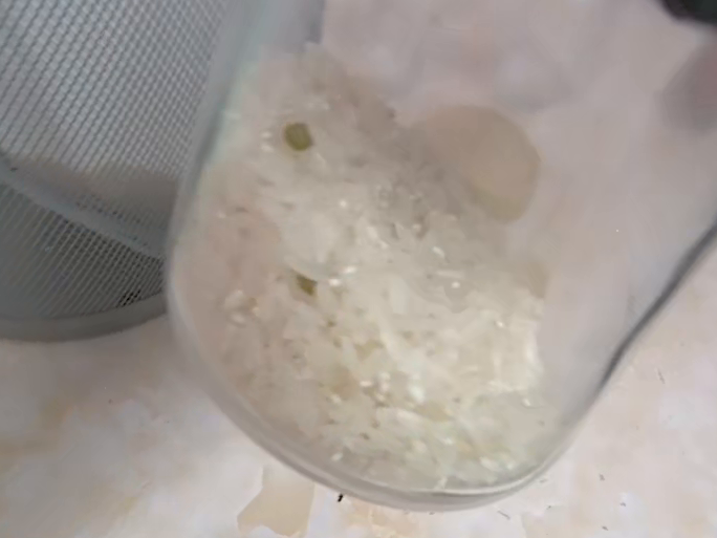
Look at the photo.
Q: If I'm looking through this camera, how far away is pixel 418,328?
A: 10.4 cm
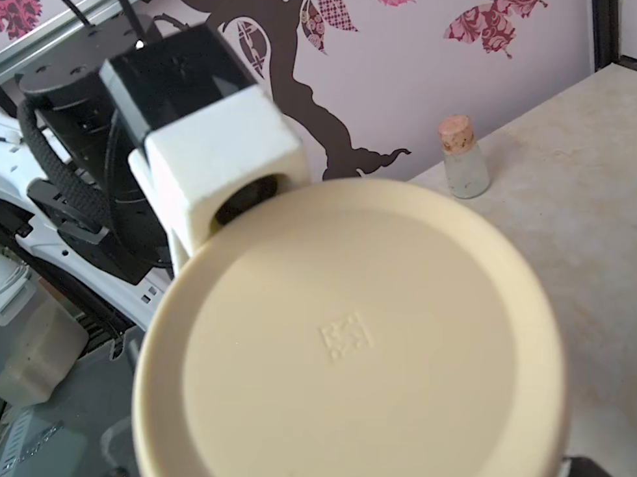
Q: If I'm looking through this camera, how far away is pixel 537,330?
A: 7.3 cm
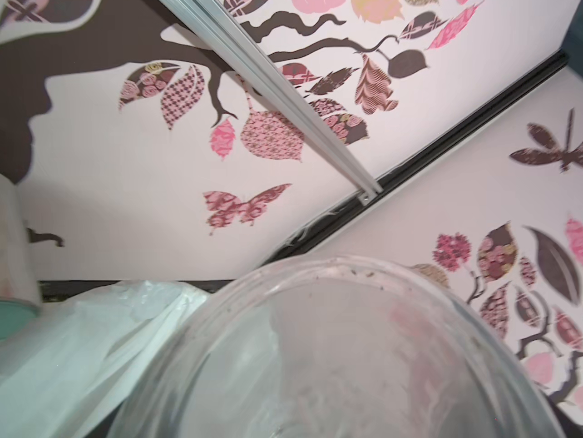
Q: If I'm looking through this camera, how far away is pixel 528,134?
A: 63.6 cm
